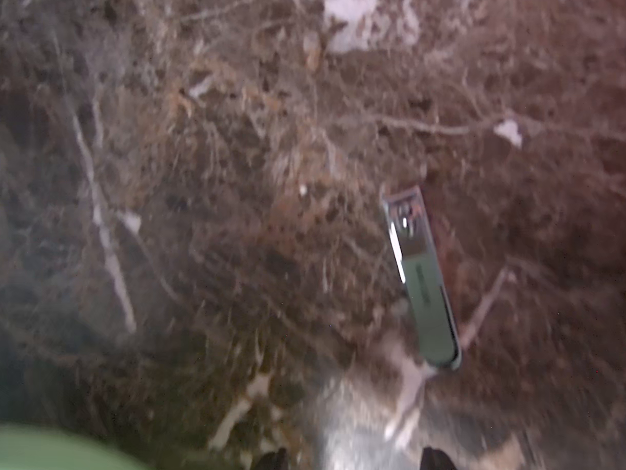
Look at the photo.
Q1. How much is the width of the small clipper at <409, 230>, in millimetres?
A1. 12 millimetres

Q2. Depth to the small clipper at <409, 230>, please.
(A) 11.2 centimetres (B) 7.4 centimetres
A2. A

